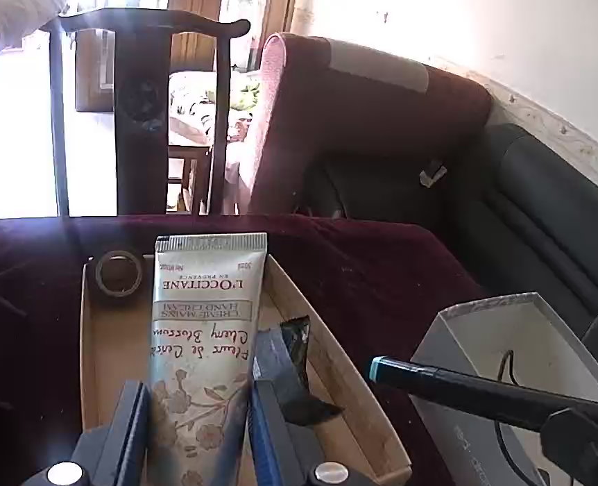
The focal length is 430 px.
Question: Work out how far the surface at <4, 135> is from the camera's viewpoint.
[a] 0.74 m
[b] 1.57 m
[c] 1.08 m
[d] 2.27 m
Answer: [d] 2.27 m

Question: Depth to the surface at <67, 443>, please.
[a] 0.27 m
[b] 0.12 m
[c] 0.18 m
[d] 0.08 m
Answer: [a] 0.27 m

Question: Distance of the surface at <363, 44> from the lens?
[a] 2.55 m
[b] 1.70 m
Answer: [a] 2.55 m

